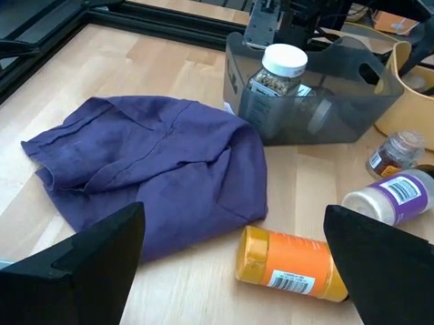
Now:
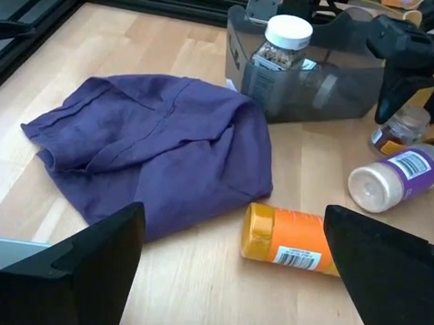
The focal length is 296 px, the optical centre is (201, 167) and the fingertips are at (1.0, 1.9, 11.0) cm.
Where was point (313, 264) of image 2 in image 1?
[307, 288]
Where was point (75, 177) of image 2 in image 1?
[73, 196]
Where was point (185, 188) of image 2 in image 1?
[181, 210]
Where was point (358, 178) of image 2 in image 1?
[352, 202]
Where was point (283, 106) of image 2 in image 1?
[279, 129]
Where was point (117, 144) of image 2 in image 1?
[116, 164]
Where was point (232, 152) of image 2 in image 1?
[229, 174]
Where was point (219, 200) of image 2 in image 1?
[215, 222]
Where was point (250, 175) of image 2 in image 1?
[246, 197]
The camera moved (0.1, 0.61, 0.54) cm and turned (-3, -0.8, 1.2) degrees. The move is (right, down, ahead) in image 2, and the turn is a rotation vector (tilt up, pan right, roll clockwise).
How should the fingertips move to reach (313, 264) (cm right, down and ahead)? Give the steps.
Match in image 1: (307, 288)
Lens distortion: small
Without the rotation = (307, 288) rotated by (3, 0.8, -1.2) degrees = (312, 269)
Shift in y = 269 - 264 = 5 px, too small to triangulate
Depth by eye ≈ 23.5 cm
Right of the camera = (x - centre x) × depth / focal length = (313 - 201) × 23.5 / 296 = 8.9 cm
Down from the camera = (y - centre y) × depth / focal length = (264 - 167) × 23.5 / 296 = 7.7 cm
From the fingertips = (right, down, depth) - fingertips = (8.9, 7.7, 23.5) - (1.0, 1.9, 11.0) = (7.9, 5.8, 12.5) cm
If I closed now, would that point be between the fingertips? no
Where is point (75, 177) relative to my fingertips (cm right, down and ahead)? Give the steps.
Match in image 1: (73, 196)
Lens distortion: small
Without the rotation = (73, 196) rotated by (3, 0.8, -1.2) degrees = (79, 183)
Shift in y = 183 - 177 = 6 px, too small to triangulate
Depth by eye ≈ 29.0 cm
Right of the camera = (x - centre x) × depth / focal length = (75 - 201) × 29.0 / 296 = -12.3 cm
Down from the camera = (y - centre y) × depth / focal length = (177 - 167) × 29.0 / 296 = 1.0 cm
From the fingertips = (right, down, depth) - fingertips = (-12.3, 1.0, 29.0) - (1.0, 1.9, 11.0) = (-13.3, -0.9, 18.0) cm
If I closed now, would that point be between the fingertips? no
